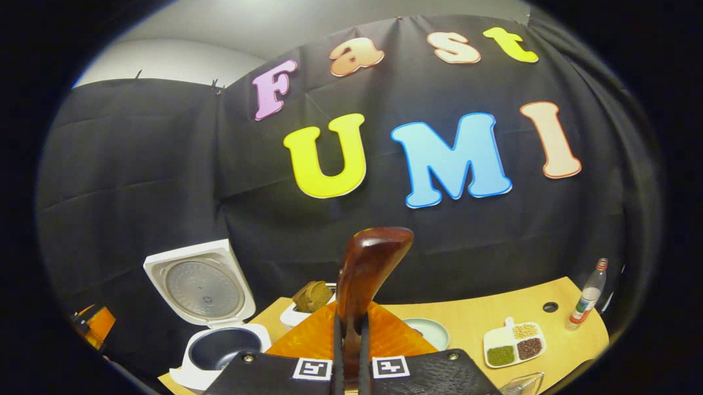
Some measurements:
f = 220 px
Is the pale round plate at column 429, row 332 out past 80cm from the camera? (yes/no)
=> No.
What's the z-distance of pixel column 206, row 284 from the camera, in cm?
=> 34.5
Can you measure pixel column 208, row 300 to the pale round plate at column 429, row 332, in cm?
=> 56.6
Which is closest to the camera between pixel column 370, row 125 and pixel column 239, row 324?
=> pixel column 239, row 324
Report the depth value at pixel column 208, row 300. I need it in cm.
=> 34.4
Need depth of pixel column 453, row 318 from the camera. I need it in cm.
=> 47.0
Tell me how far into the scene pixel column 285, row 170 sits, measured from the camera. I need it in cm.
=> 84.4
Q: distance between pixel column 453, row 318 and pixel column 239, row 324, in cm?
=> 58.8
